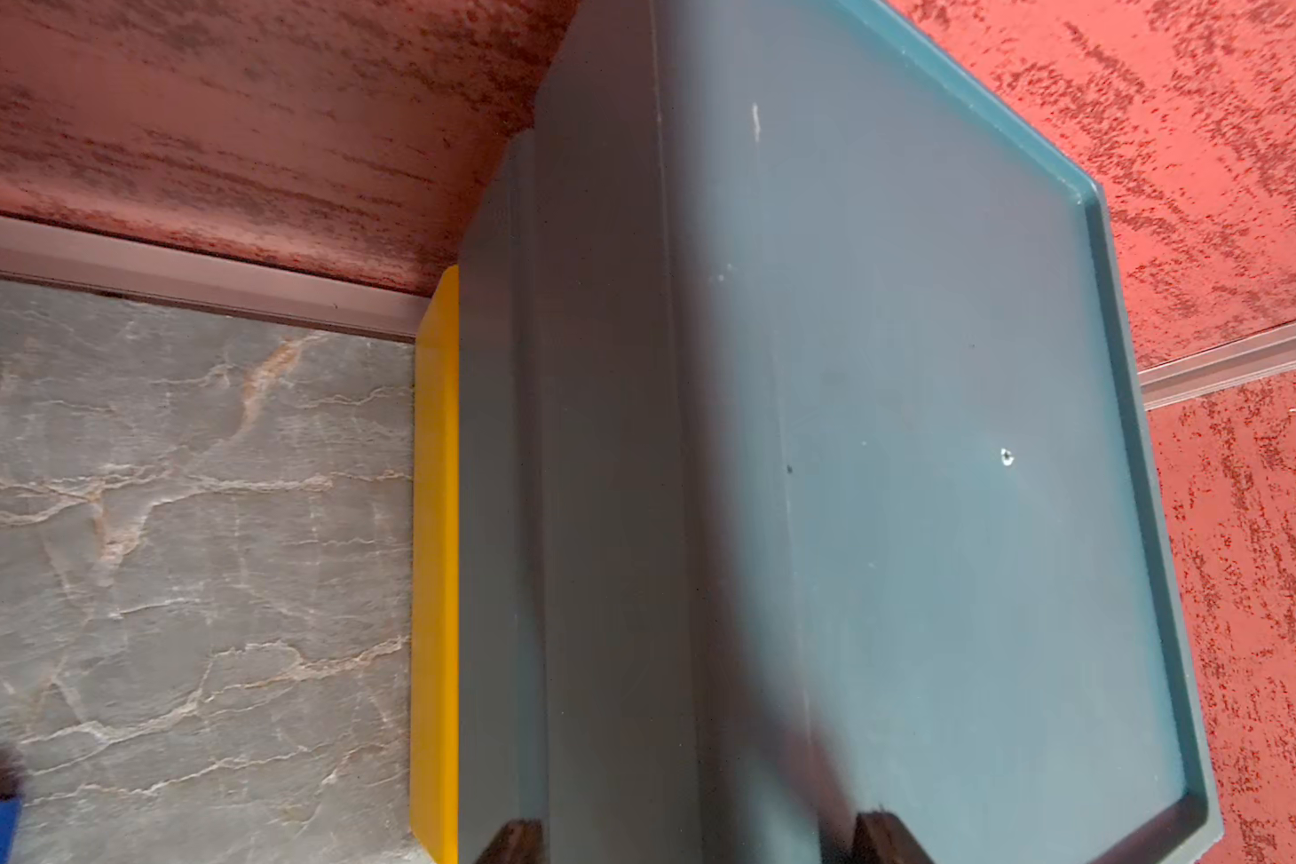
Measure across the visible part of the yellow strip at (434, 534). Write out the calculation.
Actual size ≈ 19.7 cm
Opposite edges: (434, 294), (434, 858)
Size in the image = 858 - 294 = 564 px
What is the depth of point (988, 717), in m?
0.123
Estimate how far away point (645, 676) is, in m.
0.098
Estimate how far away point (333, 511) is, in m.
0.256
